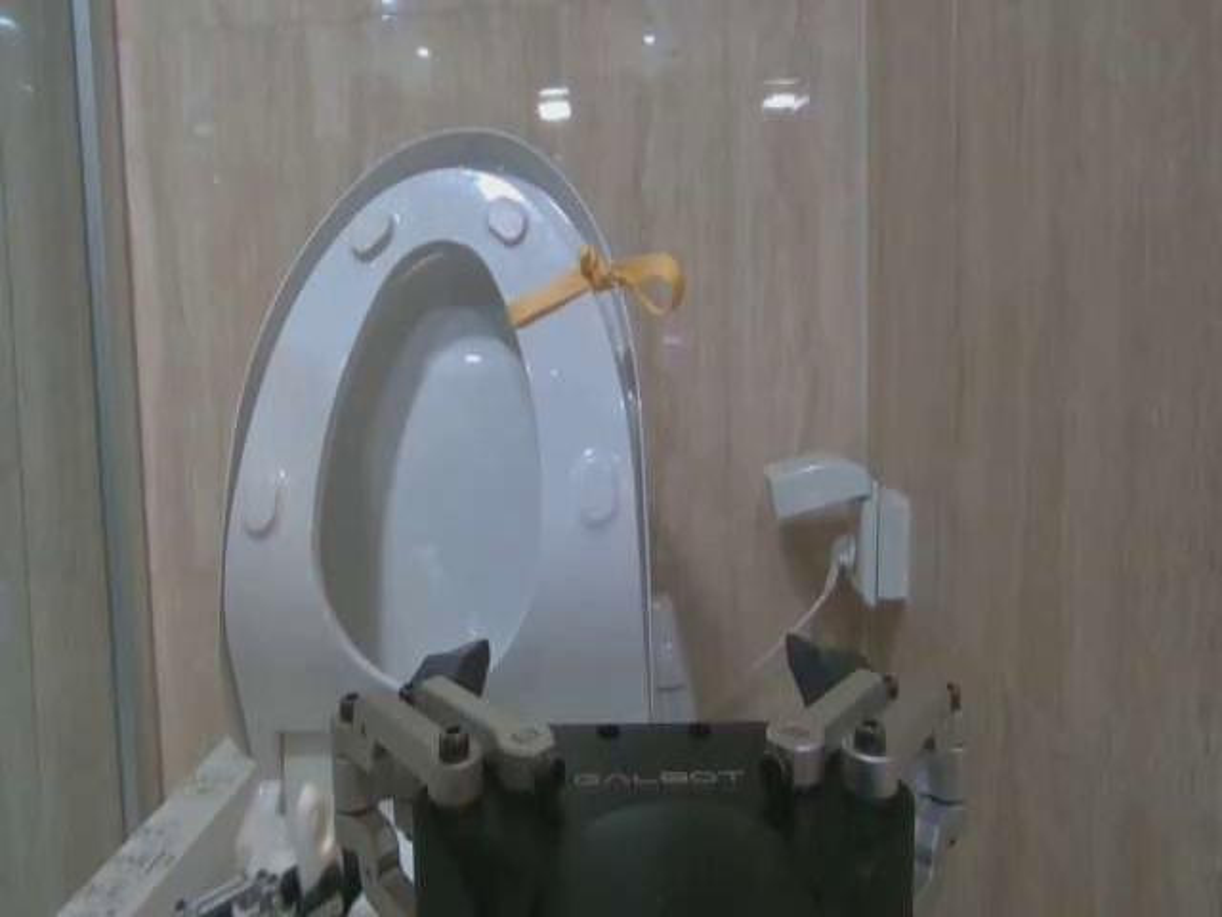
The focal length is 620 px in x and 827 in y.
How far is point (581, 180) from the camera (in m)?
0.854
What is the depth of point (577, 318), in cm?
54.1
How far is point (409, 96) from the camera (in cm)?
85.7
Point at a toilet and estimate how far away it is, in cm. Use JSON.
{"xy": [440, 463], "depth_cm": 60.7}
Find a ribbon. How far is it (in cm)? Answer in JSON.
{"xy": [596, 276], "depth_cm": 54.2}
